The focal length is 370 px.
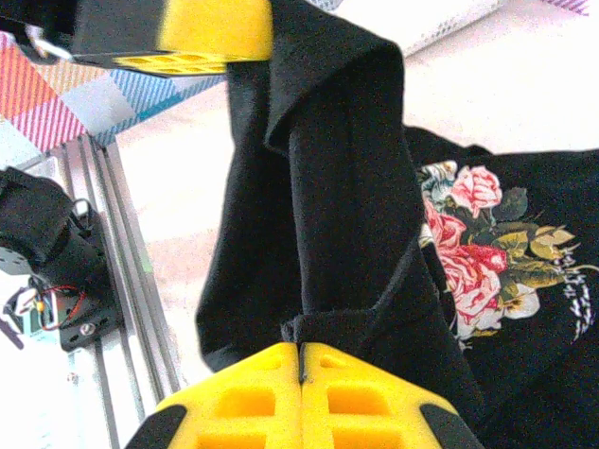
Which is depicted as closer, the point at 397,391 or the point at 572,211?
the point at 397,391

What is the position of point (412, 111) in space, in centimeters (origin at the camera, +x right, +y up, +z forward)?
(15.2, 15.3, 50.2)

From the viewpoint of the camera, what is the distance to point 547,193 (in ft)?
1.22

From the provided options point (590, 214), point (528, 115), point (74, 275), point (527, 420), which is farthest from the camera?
point (528, 115)

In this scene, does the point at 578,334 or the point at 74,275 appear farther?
the point at 74,275

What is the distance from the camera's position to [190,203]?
0.49 meters

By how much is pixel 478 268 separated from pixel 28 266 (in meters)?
0.44

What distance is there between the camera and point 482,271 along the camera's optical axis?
0.35m

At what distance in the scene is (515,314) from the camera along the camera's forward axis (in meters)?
0.31

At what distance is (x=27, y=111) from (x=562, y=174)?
29.29 inches

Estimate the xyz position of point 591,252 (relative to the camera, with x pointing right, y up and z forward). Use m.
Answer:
(0.252, -0.024, 0.320)

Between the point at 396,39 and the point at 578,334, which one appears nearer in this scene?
the point at 578,334

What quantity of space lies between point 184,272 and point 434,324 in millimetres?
341

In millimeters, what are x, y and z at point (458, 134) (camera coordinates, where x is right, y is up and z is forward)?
(197, 111, 460)

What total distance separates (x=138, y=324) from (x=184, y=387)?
95mm

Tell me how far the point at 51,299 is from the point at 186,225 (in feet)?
0.59

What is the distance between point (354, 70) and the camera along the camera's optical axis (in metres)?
0.12

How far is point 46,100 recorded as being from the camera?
588mm

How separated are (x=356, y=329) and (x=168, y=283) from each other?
1.197ft

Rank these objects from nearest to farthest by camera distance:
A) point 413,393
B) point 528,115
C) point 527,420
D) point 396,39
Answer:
point 413,393
point 527,420
point 528,115
point 396,39

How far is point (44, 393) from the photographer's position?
0.38 m

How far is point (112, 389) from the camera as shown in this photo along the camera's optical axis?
363 mm

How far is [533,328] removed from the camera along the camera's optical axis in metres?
0.29
